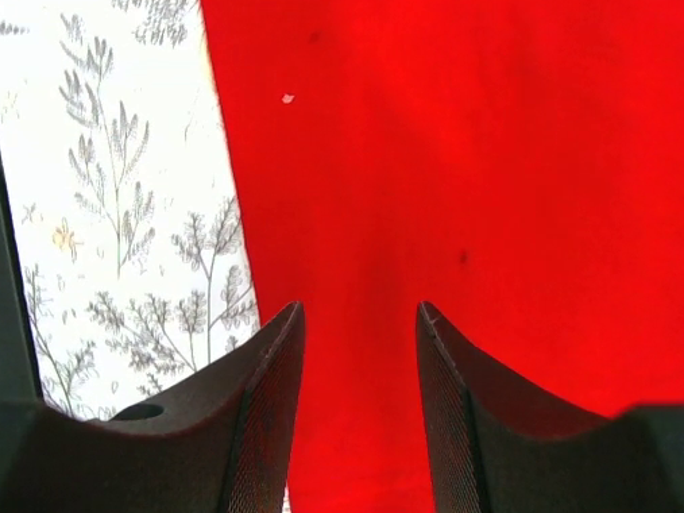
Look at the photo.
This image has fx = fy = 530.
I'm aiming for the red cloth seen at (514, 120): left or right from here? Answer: Right.
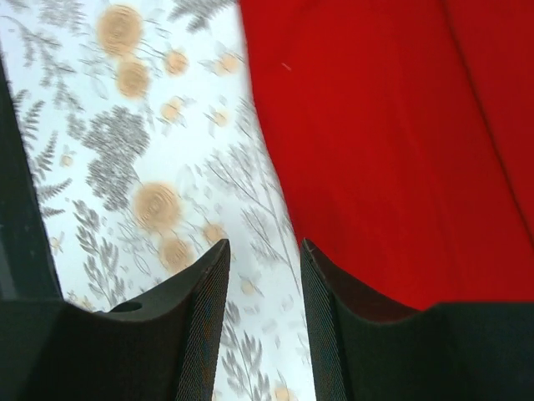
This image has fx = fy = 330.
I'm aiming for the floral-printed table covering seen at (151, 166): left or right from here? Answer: Left.
